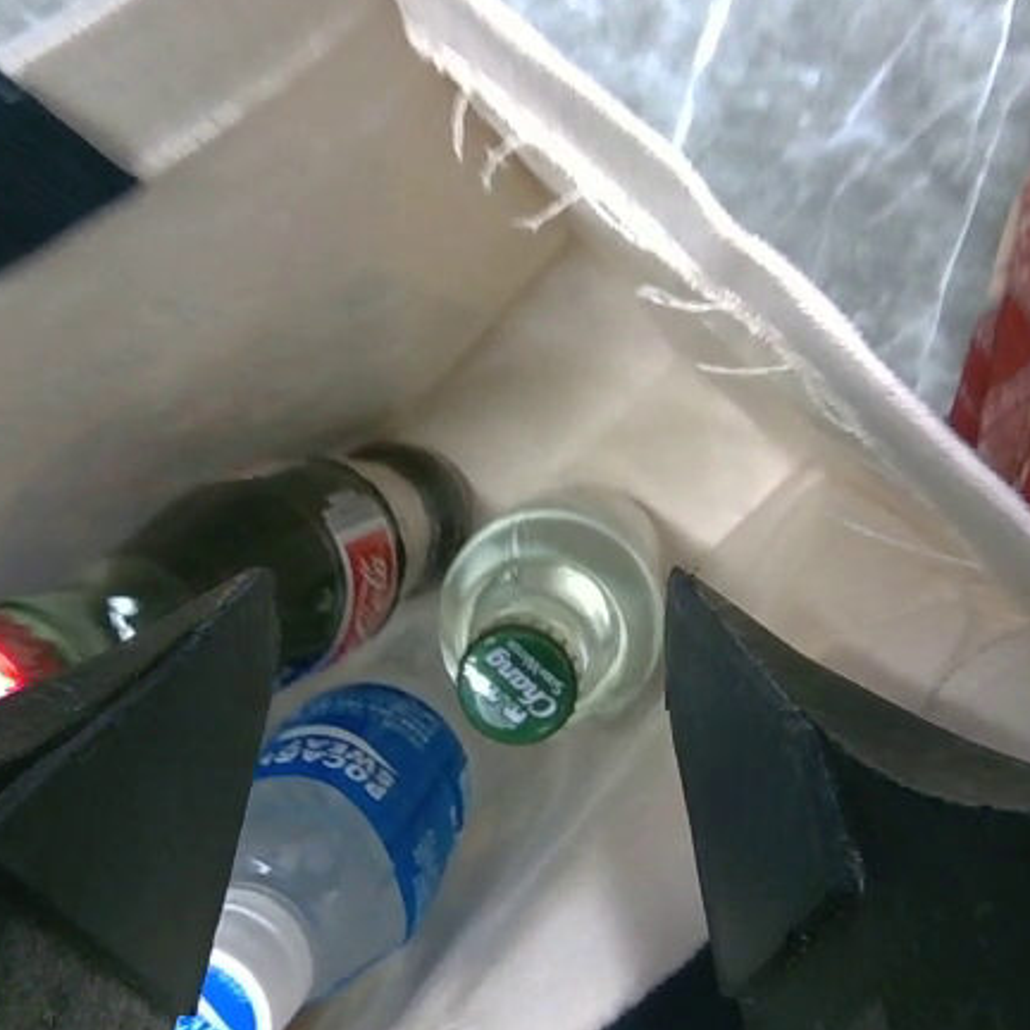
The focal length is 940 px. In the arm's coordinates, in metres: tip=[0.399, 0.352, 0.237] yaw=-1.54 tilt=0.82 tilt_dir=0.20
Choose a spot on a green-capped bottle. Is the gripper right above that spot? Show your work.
Green-capped bottle: at (518, 668)
Going straight down, the gripper lands at: (560, 515)
Offset right in the picture ~ -0.001 m
Offset up in the picture ~ -0.028 m
Picture right, in the arm's axes = (cos(yaw), sin(yaw)) = (cos(-1.54), sin(-1.54)) = (0.031, -1.000)
Picture up, in the arm's axes = (-sin(yaw), cos(yaw)) = (1.000, 0.031)
Move = offset right * picture right + offset up * picture up = -0.001 * (0.031, -1.000) + (-0.028) * (1.000, 0.031) = (-0.028, 0.000) m
Target = tip + move = (0.399, 0.352) + (-0.028, 0.000) = (0.371, 0.352) m
Distance to move = sqrt((-0.028)**2 + 0.000**2) = 0.028 m
Lined up (within 0.02 m)? 0.028 >= 0.02, so no
